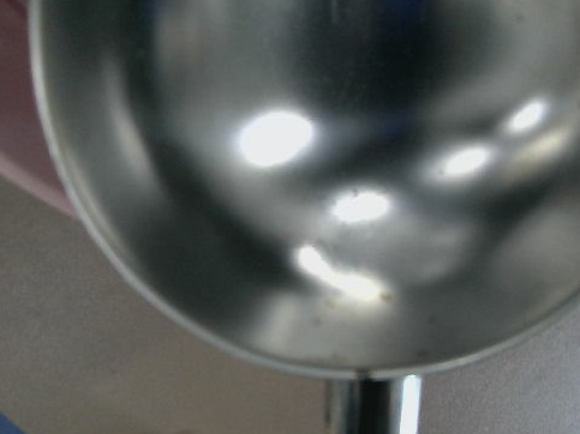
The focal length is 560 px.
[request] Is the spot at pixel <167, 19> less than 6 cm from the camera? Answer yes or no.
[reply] no
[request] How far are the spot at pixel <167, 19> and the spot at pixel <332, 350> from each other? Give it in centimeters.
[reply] 6.9 cm
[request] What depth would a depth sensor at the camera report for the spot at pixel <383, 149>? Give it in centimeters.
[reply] 11.5 cm
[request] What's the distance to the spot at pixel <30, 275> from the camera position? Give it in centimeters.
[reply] 22.0 cm
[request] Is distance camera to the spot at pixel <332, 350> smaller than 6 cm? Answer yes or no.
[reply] no
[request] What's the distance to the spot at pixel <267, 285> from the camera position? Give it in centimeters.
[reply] 10.9 cm
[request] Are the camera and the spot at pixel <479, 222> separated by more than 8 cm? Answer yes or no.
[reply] yes
